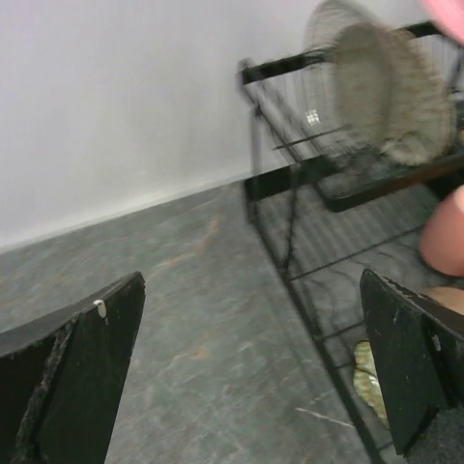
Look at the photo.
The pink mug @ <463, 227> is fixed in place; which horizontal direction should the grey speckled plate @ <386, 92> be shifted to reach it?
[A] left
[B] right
B
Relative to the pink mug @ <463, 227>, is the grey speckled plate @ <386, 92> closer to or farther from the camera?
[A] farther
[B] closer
B
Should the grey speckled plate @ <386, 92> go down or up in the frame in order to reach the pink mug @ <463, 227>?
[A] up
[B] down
B
